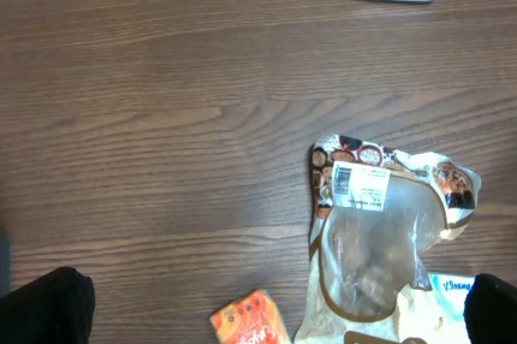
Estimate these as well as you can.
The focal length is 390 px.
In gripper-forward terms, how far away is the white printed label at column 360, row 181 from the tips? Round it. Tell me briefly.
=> 0.21 m from the fingertips.
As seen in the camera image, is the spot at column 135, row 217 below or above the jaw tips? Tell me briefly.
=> The spot at column 135, row 217 appears above the jaw tips in the camera image.
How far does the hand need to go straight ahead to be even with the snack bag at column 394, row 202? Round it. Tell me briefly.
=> 0.19 m more.
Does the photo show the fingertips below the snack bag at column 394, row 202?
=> Yes.
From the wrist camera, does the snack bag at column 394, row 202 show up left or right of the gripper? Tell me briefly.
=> That's right.
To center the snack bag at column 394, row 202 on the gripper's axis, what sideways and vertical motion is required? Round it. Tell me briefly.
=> Shift 0.10 m to the right and 0.10 m down.
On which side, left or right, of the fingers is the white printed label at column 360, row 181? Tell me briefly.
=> right
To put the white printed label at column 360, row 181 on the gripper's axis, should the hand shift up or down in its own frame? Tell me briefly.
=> Move the gripper down.
